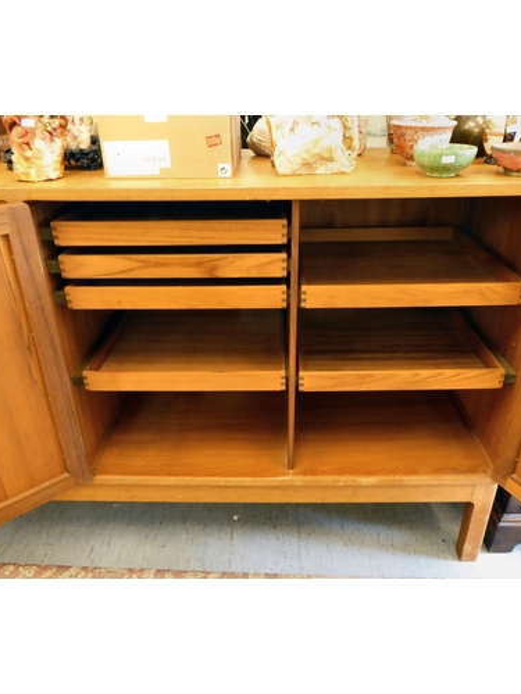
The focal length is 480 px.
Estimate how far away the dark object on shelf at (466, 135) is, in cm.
111.9
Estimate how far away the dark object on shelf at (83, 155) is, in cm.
105.1
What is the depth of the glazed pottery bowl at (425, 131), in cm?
100.2
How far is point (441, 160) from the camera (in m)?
0.911
